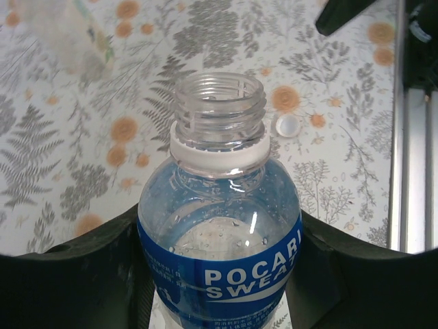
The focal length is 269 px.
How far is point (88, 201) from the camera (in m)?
0.369
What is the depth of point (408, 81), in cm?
37.0
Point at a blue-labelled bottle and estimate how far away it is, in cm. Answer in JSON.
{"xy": [226, 247], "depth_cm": 7.9}
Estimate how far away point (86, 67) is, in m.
0.407
